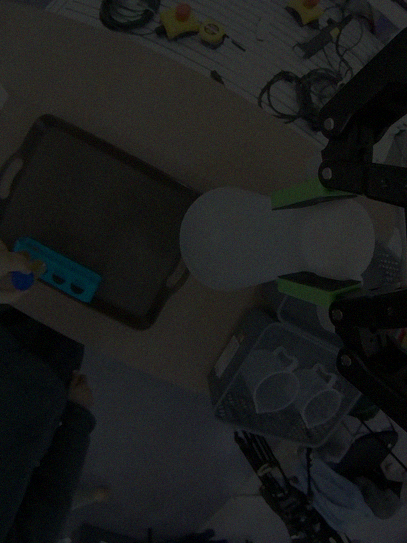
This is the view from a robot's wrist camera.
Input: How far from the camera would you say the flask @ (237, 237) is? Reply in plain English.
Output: The flask @ (237, 237) appears at a camera distance of 181 millimeters.
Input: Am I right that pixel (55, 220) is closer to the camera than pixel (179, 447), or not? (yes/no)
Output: yes
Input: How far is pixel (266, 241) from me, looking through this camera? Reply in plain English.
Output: In this image, the depth of pixel (266, 241) is roughly 158 millimeters.
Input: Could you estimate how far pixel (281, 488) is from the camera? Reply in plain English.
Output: The z-distance from the camera to pixel (281, 488) is 1023 millimeters.
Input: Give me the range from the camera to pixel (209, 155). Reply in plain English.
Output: The distance between the camera and pixel (209, 155) comes out to 567 millimeters.
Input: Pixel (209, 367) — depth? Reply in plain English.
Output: Along the camera's viewing axis, pixel (209, 367) is 652 millimeters out.
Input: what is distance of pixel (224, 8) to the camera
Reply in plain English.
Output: From the look of it, pixel (224, 8) is 618 millimeters from the camera.
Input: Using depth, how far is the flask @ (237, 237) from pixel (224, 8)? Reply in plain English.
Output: The Euclidean distance from the flask @ (237, 237) to pixel (224, 8) measures 812 millimeters.
